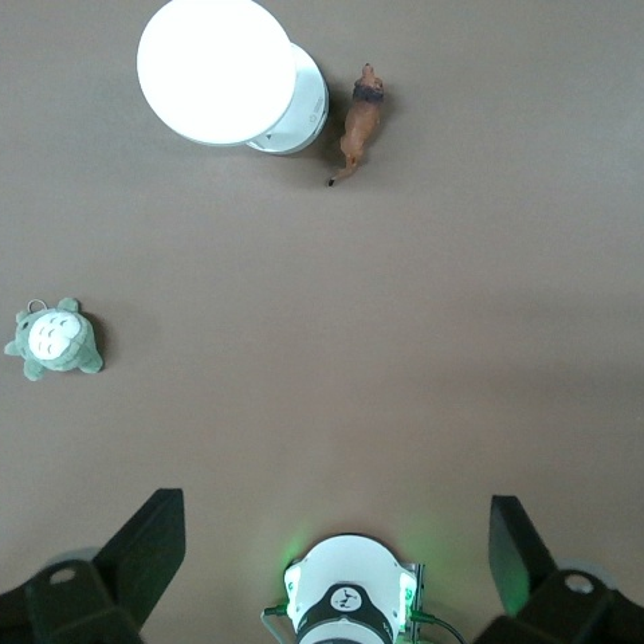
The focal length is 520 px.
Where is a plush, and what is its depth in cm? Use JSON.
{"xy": [54, 338], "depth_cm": 61.2}
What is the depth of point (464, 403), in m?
0.682
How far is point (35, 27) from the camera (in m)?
0.589
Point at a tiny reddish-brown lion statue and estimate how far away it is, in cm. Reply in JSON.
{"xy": [364, 114], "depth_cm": 54.4}
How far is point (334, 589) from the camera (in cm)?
68.3
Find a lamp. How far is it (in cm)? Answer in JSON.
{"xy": [224, 77], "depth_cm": 38.5}
